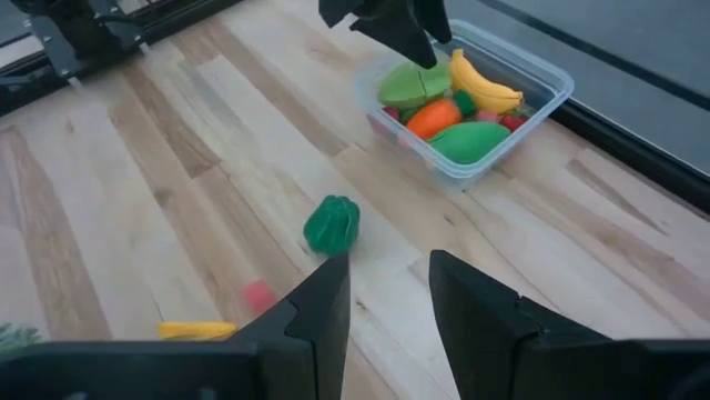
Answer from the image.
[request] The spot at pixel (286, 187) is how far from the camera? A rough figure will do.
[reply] 0.39 m or so.
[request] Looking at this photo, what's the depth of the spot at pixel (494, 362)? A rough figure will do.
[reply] That's 0.07 m.
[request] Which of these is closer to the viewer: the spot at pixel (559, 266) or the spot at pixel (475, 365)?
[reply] It's the spot at pixel (475, 365).
